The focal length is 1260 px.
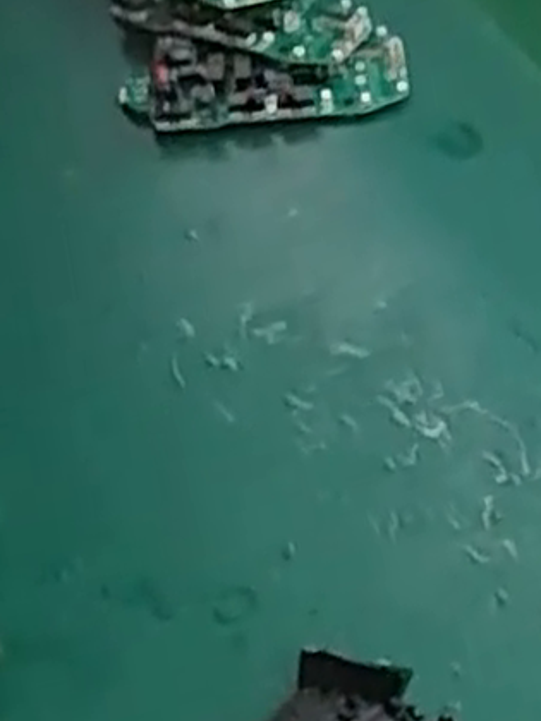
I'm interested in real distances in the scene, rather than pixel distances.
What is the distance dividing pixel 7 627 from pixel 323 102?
0.679 feet

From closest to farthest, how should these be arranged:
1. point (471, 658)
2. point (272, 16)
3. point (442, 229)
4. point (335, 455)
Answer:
point (471, 658) < point (335, 455) < point (442, 229) < point (272, 16)

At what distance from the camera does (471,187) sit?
0.41m

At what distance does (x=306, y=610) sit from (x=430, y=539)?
0.130ft

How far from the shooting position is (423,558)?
1.131ft

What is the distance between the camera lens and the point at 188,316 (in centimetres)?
39.9

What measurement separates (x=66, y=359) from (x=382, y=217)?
11.1 centimetres

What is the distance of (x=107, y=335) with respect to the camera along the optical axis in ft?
1.30

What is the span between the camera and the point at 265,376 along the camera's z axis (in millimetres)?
384

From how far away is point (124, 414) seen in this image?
38.3 centimetres

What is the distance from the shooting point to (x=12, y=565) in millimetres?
353

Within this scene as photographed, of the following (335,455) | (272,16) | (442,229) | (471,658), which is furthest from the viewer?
(272,16)

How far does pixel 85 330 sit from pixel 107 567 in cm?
8.4

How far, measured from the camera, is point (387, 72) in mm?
442

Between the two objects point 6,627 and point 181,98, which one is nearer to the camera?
point 6,627

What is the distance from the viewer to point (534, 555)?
0.34m

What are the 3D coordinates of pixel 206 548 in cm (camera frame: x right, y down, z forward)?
(-1.7, 5.2, 35.0)

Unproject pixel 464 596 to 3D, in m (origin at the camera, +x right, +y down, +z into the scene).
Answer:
(0.053, 0.064, 0.336)

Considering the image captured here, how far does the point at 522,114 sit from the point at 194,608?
0.20m

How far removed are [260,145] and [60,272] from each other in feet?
0.27

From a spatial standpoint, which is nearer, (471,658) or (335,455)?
(471,658)

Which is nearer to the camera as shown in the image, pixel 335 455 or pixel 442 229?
pixel 335 455

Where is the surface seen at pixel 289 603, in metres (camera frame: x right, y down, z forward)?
(0.005, 0.066, 0.341)
